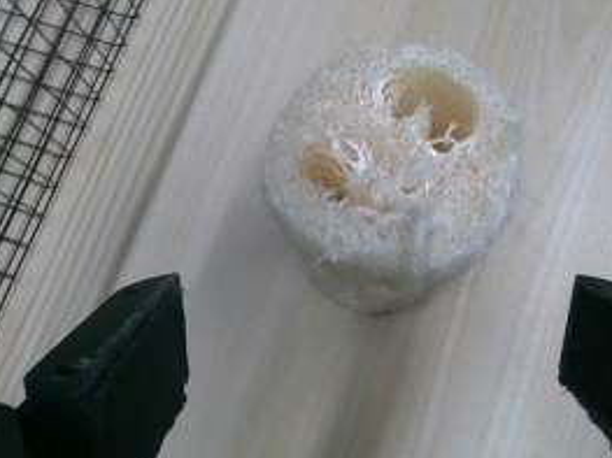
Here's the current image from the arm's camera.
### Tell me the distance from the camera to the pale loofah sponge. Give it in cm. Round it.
~11 cm

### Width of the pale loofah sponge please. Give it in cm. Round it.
~6 cm

